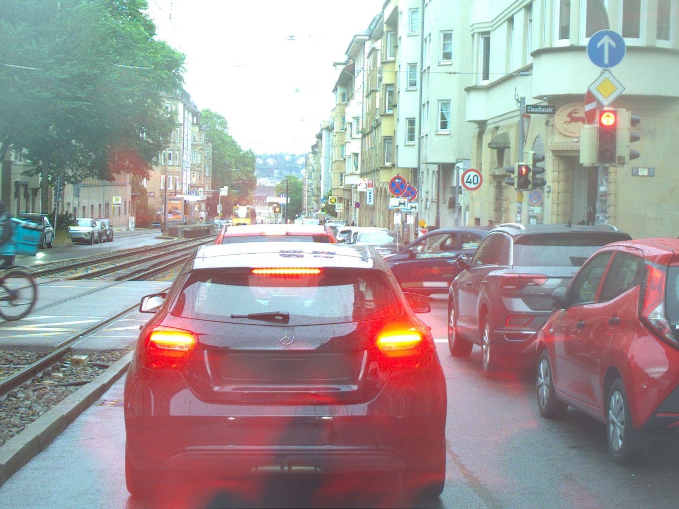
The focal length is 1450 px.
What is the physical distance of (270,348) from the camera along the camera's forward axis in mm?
7619

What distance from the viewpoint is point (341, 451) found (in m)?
7.57

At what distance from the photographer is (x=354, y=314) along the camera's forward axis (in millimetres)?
7667

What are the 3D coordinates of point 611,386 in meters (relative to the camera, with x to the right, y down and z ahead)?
(1.81, 0.87, 9.72)

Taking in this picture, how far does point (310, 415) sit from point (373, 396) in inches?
13.6

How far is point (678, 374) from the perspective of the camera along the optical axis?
9024 mm

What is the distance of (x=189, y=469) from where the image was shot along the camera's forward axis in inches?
296

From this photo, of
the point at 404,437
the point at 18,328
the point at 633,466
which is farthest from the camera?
the point at 18,328

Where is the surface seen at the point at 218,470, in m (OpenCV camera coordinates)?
(-0.63, 1.12, 7.58)

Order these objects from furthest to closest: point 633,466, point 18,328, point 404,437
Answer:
point 18,328, point 633,466, point 404,437

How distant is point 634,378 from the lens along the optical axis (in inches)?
363

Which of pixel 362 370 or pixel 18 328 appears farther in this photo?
pixel 18 328

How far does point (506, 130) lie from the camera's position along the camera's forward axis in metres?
46.6

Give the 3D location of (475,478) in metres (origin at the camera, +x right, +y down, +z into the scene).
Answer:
(0.85, 1.38, 9.04)

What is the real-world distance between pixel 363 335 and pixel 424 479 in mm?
819

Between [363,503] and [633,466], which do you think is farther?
[633,466]

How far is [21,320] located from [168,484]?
1398 cm

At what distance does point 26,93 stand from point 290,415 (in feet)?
158

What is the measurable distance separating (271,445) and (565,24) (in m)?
28.8

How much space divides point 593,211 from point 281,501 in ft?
95.4

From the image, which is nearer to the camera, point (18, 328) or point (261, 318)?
point (261, 318)

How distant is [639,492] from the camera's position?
28.6 ft

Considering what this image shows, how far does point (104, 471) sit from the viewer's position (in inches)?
360
